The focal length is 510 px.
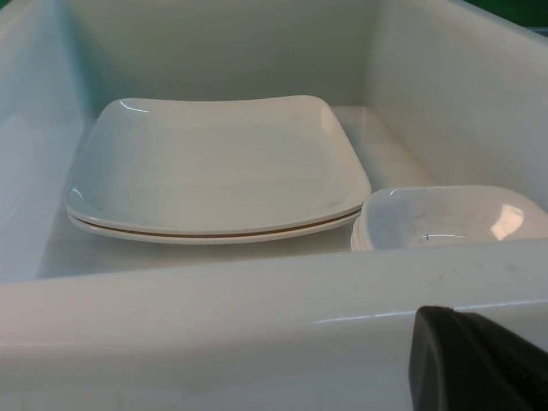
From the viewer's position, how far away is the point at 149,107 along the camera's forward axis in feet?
1.758

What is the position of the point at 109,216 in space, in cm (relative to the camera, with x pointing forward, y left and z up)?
(37.6, 12.0, -0.8)

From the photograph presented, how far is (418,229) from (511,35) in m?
0.155

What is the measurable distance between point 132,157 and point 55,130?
68mm

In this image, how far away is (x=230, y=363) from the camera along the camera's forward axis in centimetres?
13.8

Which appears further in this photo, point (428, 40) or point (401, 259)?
point (428, 40)

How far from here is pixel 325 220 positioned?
15.08 inches

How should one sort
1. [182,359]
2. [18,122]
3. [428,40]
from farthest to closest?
[428,40] > [18,122] > [182,359]

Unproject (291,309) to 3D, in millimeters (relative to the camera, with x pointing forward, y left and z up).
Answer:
(142, -5, -29)

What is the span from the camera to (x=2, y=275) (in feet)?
0.986

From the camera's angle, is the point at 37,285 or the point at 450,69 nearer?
the point at 37,285

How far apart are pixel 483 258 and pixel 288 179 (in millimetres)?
293

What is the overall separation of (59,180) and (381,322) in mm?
366

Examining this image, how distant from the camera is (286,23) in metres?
0.560

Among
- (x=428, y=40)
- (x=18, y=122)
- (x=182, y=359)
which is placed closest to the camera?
(x=182, y=359)

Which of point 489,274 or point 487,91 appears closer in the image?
point 489,274

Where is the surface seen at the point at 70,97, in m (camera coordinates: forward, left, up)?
(0.511, 0.203, 0.108)

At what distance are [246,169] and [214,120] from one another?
10.1 centimetres

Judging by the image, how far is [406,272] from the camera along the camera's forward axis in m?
0.155

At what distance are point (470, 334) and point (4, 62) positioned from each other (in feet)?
1.157

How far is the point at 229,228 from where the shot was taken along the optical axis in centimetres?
37.0

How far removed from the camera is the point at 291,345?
0.452ft

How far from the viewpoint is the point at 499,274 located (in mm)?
155
